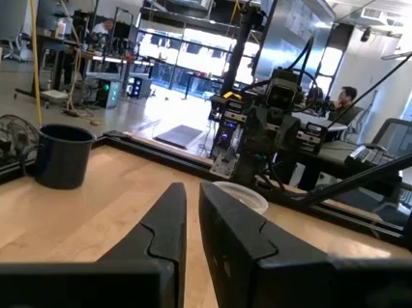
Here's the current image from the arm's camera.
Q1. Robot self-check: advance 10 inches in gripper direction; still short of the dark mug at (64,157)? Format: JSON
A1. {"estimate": true}

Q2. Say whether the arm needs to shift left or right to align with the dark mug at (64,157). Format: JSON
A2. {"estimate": "left"}

